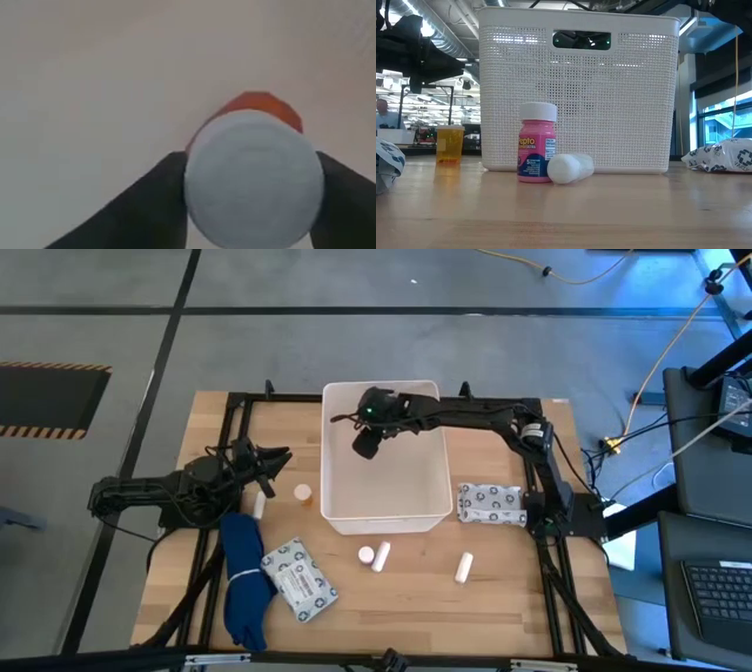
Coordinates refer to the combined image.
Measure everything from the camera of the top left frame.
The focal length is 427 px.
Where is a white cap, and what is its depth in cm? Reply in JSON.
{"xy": [254, 185], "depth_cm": 8.9}
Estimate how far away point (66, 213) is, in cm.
18.3
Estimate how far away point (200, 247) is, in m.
0.18
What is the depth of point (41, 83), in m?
0.19
